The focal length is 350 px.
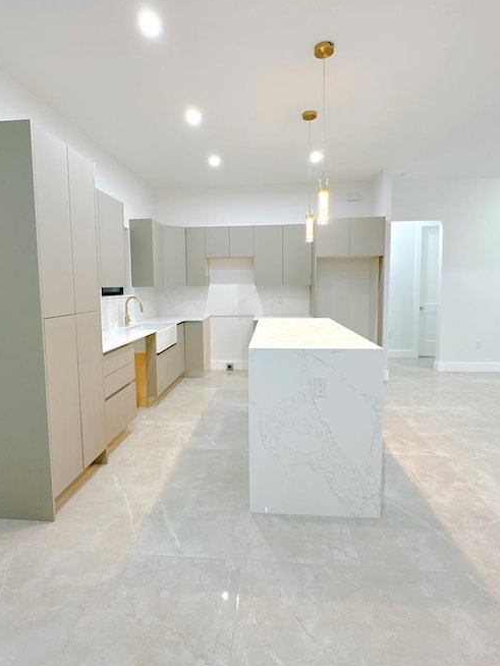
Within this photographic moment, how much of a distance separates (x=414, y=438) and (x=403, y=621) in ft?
6.48

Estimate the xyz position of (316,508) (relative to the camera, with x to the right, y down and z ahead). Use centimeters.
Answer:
(39, 104, 217)

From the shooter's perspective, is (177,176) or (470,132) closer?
(470,132)

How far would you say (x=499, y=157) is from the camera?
4.36 metres

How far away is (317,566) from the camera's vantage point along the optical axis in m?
1.79

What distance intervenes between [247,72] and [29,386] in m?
2.53

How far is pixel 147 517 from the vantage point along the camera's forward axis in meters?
2.15

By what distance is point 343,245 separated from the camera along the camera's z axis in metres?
5.01

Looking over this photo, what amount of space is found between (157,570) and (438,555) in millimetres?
1407

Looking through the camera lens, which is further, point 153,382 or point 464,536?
point 153,382

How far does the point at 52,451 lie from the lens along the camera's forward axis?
208cm

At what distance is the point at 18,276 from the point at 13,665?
1.68 m

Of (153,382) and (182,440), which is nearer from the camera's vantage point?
(182,440)

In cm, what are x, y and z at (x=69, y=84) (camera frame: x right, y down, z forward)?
(-136, -188, 249)

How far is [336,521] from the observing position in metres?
2.13

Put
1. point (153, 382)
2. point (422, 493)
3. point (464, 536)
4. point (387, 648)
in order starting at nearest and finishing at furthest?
1. point (387, 648)
2. point (464, 536)
3. point (422, 493)
4. point (153, 382)

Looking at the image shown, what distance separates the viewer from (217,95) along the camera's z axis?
270 centimetres

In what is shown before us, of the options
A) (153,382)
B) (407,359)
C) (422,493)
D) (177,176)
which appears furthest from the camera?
(407,359)

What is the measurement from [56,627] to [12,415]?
109cm

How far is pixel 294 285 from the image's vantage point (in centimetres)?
547

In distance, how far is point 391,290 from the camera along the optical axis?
22.0ft

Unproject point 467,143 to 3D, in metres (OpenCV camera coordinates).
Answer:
(2.42, -2.13, 3.86)

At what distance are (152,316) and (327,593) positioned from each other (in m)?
4.36
